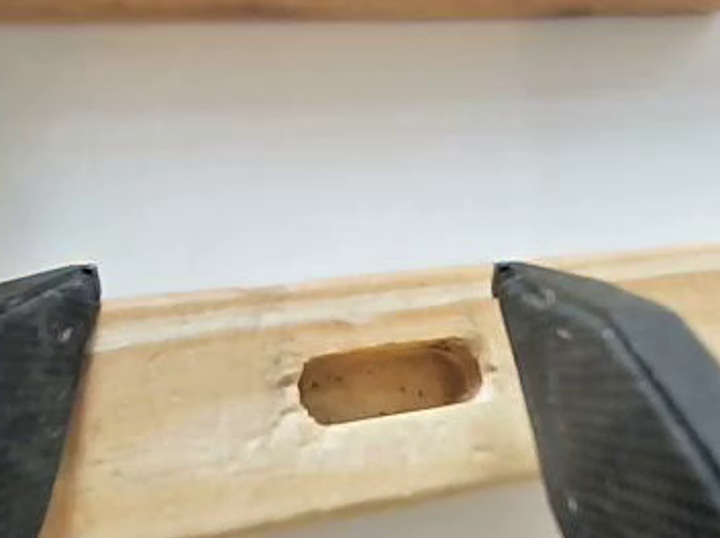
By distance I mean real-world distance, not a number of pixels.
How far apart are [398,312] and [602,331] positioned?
0.132 feet

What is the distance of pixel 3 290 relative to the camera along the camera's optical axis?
79 millimetres

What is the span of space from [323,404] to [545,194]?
7.2cm

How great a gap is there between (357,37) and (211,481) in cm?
9.8

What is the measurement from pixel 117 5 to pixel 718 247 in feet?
0.425

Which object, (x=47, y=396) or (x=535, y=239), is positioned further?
(x=535, y=239)

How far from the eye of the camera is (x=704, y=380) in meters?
0.064

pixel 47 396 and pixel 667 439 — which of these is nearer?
pixel 667 439

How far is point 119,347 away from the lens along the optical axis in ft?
0.308

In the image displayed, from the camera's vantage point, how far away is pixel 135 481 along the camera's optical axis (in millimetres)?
91

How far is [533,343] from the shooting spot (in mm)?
87

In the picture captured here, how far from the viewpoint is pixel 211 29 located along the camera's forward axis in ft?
0.425

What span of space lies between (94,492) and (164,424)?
0.013 m

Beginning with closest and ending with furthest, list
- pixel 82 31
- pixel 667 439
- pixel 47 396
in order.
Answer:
1. pixel 667 439
2. pixel 47 396
3. pixel 82 31

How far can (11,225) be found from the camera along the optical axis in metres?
0.111

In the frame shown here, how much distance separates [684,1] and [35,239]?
0.160 m

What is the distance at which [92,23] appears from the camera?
123 millimetres

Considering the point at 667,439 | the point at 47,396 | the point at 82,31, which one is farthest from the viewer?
the point at 82,31

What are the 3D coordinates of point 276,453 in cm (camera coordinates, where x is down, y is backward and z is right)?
(2.8, -9.6, -1.3)

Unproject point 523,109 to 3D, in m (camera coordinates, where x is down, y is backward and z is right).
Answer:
(-0.037, -0.145, 0.038)

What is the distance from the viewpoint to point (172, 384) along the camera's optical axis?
0.095 metres

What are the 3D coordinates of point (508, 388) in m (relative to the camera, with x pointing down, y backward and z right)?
(0.020, -0.107, 0.025)

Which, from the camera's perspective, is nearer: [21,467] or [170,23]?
[21,467]
